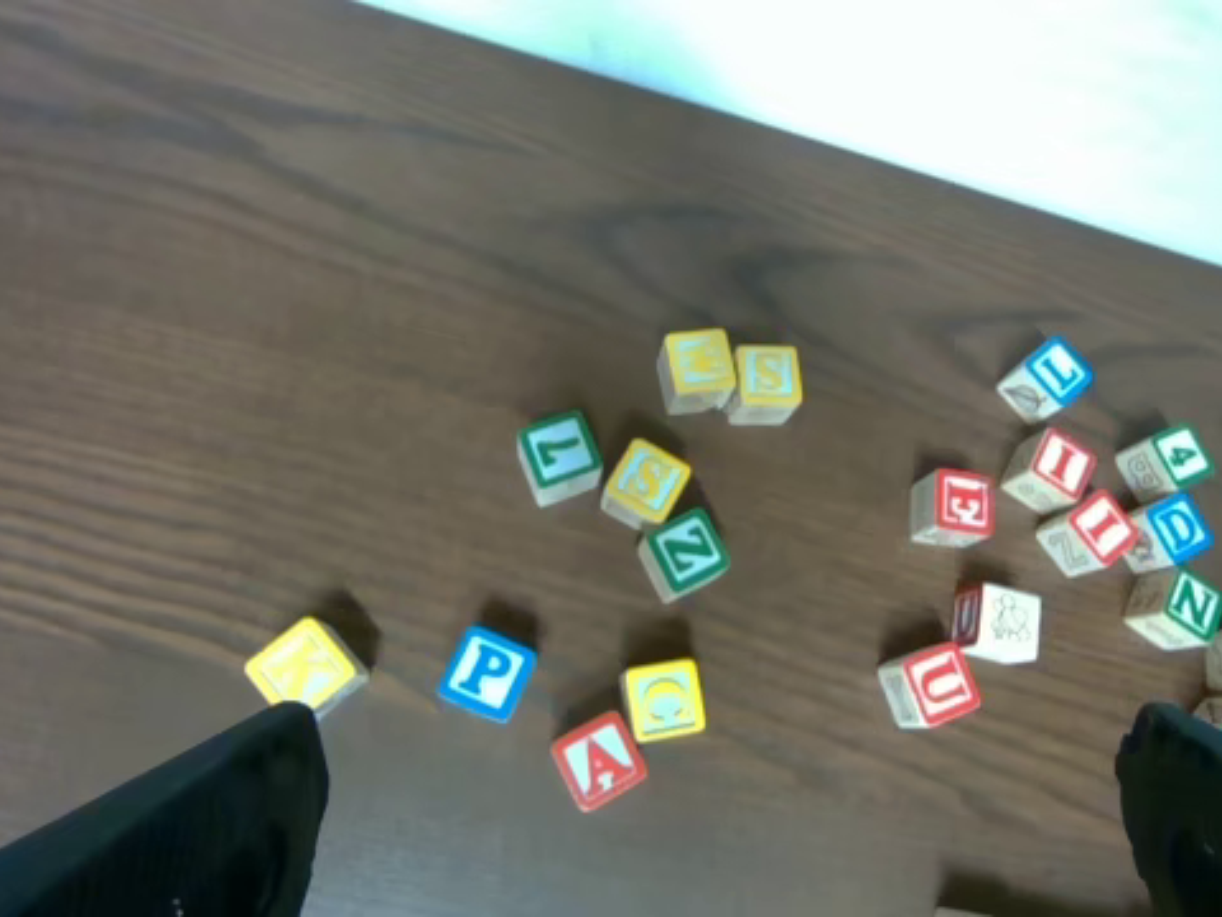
Operator: If this image were shown on a transparent display and viewed from its front, is the yellow cube near [663, 686] to the left or right of the block near [306, 671]?
Robot: right
Operator: Sweeping a vertical line from the image's left edge toward its right, would it reach the yellow cube near [663, 686] before the block near [306, 671]?
Robot: no
